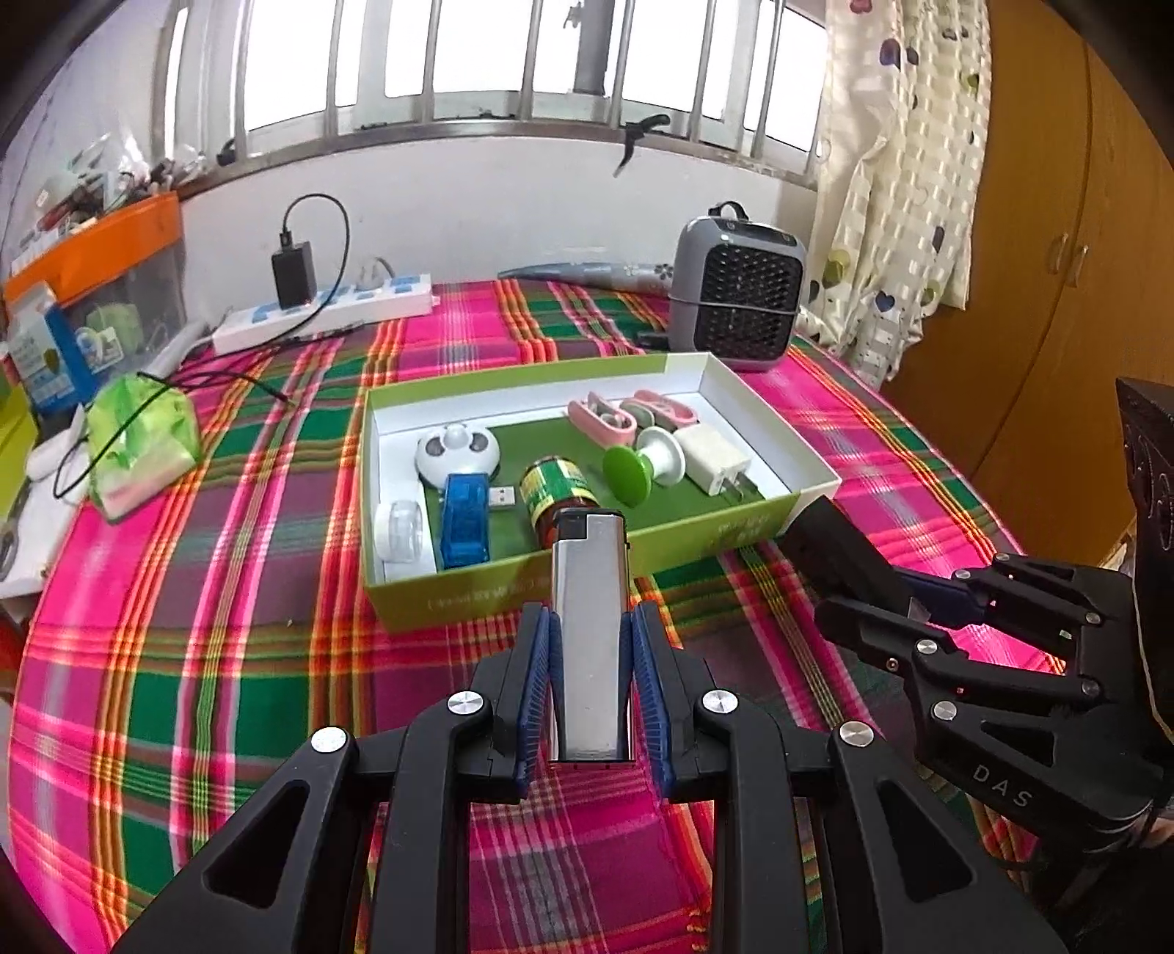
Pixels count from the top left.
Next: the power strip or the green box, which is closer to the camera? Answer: the green box
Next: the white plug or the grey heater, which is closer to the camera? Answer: the white plug
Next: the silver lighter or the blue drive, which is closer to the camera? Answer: the silver lighter
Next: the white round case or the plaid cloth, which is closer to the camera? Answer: the plaid cloth
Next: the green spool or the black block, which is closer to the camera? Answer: the black block
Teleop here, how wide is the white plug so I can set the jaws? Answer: 46mm
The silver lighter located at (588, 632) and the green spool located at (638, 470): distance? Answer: 116mm
